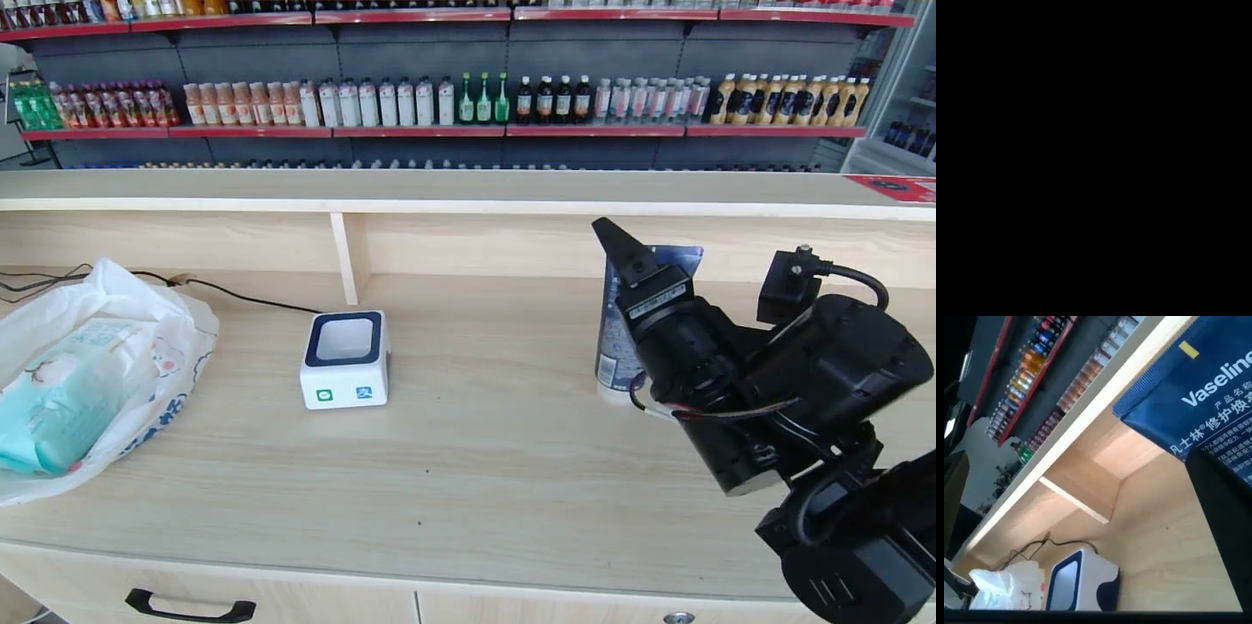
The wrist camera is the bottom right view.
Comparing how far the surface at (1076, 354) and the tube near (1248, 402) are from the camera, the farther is the surface at (1076, 354).
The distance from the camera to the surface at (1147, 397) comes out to 12.0 cm.
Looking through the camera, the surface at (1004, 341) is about 199.5 cm away.
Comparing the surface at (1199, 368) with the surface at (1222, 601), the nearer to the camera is the surface at (1199, 368).
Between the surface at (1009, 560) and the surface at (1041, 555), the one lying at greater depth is the surface at (1009, 560).
